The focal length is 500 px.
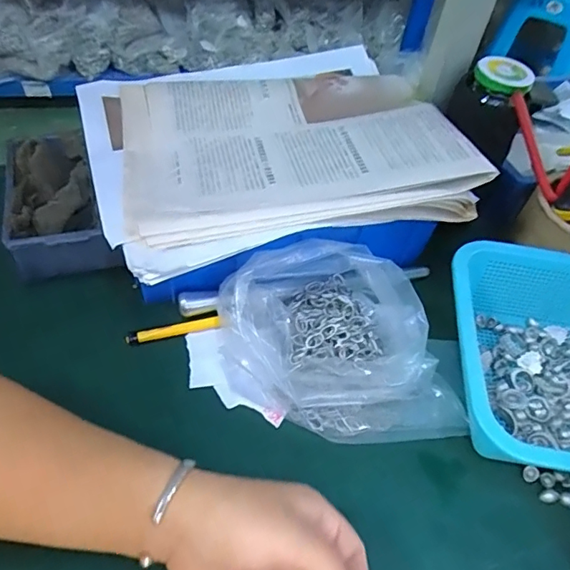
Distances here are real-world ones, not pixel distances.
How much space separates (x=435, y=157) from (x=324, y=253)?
11.5cm

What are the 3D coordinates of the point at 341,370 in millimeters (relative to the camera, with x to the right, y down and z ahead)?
(44, 66, 383)

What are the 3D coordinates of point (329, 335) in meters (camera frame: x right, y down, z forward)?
(0.035, 0.040, 0.393)

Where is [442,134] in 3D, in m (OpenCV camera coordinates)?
(0.130, -0.125, 0.410)

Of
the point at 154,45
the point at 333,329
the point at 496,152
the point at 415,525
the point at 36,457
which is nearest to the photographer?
the point at 36,457

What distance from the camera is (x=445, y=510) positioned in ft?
1.160

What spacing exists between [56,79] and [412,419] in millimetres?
1956

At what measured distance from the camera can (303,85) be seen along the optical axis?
47.7cm

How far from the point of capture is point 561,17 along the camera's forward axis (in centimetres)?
163.9

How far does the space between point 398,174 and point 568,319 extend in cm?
22.4

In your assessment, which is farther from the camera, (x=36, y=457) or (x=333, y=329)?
(x=333, y=329)

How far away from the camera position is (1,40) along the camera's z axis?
1.895m

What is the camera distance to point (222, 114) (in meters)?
0.436

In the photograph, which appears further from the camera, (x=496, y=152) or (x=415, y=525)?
(x=496, y=152)

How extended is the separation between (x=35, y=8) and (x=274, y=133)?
184.5cm

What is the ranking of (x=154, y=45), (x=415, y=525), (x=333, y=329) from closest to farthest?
1. (x=415, y=525)
2. (x=333, y=329)
3. (x=154, y=45)

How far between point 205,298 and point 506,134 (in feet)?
1.007

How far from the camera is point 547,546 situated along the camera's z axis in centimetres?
34.4

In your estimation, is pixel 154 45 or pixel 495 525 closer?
pixel 495 525

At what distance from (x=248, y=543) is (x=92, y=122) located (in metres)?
0.342

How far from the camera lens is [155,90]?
0.446 metres

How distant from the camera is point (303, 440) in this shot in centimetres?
37.5

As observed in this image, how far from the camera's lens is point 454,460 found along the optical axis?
37.6cm
